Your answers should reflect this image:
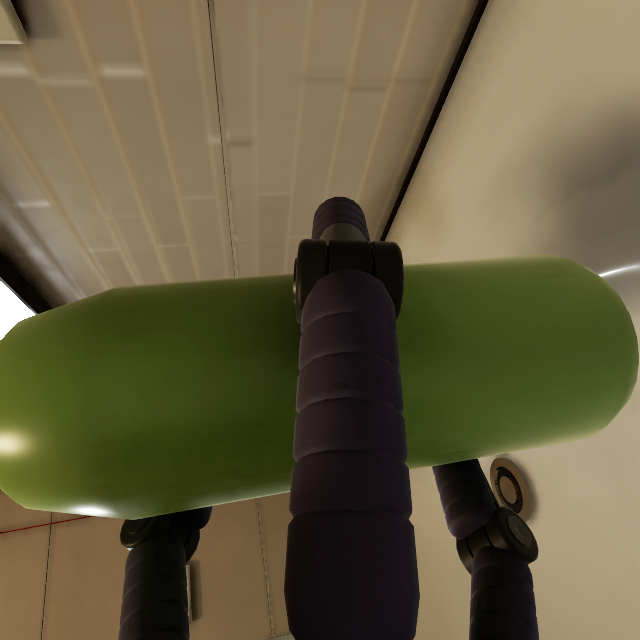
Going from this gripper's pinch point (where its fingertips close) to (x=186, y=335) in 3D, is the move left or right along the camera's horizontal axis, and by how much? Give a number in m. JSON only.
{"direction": "left", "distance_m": 0.030}

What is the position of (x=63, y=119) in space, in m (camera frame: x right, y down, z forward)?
(-0.146, -0.114, 0.236)

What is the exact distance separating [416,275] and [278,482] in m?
0.056

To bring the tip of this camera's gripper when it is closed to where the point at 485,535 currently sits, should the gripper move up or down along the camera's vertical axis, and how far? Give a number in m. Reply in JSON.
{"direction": "down", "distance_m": 0.041}

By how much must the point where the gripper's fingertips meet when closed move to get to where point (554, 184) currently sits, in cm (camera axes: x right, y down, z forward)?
(10.2, -7.5, 5.6)

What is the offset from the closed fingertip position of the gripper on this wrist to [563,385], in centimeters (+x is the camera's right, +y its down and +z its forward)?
(5.1, 0.1, -3.8)

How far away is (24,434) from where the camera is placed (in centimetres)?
7.4

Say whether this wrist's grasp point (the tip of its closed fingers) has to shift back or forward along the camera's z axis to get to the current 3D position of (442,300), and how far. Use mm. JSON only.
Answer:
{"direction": "back", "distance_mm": 38}

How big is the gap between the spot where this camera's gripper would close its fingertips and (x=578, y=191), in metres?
0.133

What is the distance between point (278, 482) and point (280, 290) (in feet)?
0.135

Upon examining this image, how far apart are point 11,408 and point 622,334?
0.128m

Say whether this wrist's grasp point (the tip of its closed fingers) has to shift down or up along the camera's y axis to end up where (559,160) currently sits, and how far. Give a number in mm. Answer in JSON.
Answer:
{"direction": "up", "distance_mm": 84}

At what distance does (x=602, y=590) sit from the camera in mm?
304

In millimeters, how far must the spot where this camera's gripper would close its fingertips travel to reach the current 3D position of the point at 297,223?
246

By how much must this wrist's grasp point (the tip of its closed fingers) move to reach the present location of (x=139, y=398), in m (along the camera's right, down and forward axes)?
(-0.037, 0.000, -0.055)

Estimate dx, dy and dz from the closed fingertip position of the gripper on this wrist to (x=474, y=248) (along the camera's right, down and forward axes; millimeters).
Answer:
(91, -58, 122)

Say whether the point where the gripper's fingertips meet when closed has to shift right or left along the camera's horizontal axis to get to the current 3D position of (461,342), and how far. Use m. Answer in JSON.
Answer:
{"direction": "right", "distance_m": 0.027}

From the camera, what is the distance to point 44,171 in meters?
0.264

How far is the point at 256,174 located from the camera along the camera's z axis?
0.298 meters

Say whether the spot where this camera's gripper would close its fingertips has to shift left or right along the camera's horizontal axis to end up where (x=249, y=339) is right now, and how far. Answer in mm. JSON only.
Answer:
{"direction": "left", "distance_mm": 18}
